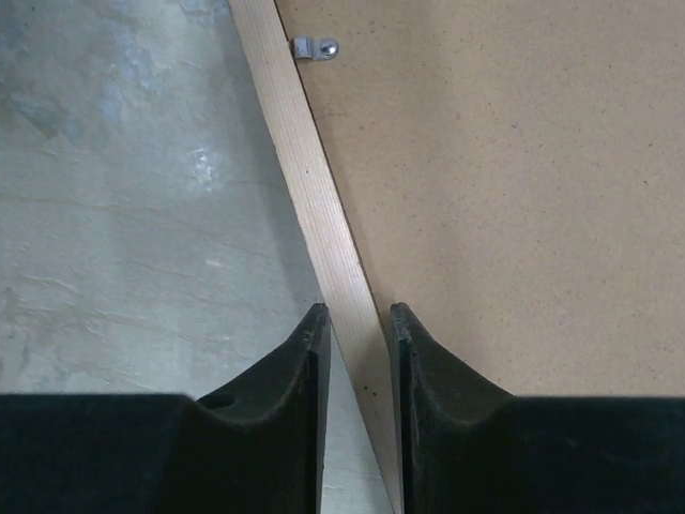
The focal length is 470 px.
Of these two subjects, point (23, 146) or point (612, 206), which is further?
point (23, 146)

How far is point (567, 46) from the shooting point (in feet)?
0.59

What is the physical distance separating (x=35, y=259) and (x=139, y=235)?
0.05m

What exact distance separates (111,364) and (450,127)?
16.4 centimetres

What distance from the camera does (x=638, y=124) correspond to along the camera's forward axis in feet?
0.58

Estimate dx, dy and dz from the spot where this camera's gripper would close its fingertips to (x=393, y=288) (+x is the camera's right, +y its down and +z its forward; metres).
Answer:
(0.013, -0.006, 0.026)

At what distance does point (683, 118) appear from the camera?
0.18 meters

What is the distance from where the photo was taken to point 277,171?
0.19m

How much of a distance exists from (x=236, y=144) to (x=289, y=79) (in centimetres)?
3.9

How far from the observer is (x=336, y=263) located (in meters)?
0.16

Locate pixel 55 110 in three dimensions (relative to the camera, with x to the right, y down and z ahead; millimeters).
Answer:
(-121, -61, 201)

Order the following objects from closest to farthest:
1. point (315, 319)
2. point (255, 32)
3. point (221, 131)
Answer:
point (315, 319) < point (255, 32) < point (221, 131)

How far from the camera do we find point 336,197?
161 mm

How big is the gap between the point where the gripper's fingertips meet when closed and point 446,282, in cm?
4.4

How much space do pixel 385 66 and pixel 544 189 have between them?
7.8 cm

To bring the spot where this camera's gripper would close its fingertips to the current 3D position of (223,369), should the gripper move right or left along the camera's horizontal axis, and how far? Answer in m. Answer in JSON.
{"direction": "left", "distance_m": 0.053}

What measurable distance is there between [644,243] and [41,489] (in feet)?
0.65

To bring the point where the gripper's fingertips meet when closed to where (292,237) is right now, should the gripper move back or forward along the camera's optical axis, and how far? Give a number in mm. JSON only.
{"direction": "forward", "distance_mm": 36}

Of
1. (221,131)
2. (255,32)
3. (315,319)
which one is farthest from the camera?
(221,131)

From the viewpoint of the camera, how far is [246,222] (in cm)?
18.8

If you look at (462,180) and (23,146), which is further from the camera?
(23,146)

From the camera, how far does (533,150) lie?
0.18 meters

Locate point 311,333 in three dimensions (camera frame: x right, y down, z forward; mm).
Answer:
(-7, 19, 113)

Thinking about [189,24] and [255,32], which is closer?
[255,32]

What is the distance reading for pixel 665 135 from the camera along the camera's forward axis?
0.18 metres

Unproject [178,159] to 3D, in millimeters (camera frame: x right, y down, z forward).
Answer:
(-67, -40, 193)

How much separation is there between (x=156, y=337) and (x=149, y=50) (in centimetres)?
11.9
